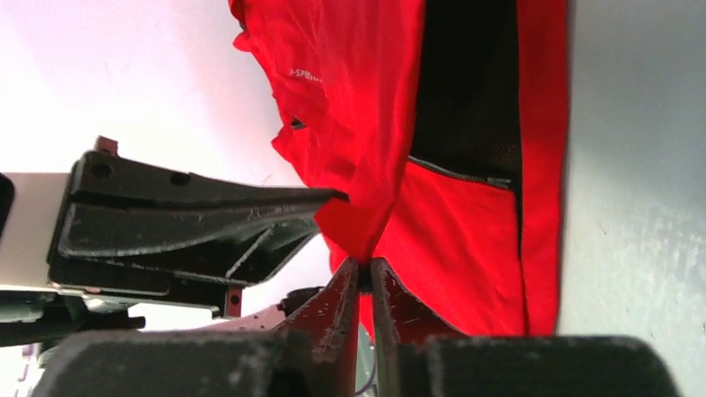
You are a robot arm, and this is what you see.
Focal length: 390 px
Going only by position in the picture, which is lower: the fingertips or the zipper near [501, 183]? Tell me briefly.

In the picture, the fingertips appear lower than the zipper near [501, 183].

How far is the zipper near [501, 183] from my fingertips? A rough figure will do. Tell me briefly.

About 67 mm.

